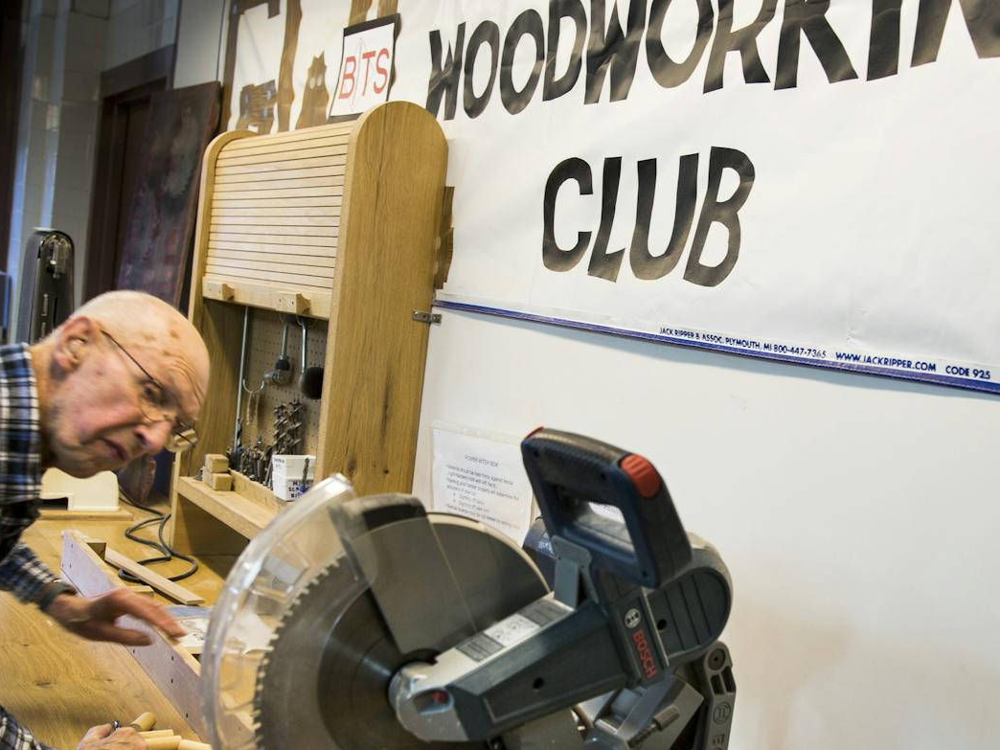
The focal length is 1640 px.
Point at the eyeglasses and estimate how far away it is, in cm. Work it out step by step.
Position in the image: (159, 404)
Edge pixels: (107, 330), (188, 448)
Size in pixels = √((188 - 107)² + (448 - 330)²) = 143 px
Actual size ≈ 15.4 cm
Distance = focal length × actual size / size in pixels = 1640 × 15.4 / 143 = 176.6 cm
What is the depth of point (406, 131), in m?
2.35
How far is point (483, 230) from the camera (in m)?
2.31
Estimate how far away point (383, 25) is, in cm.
261.9
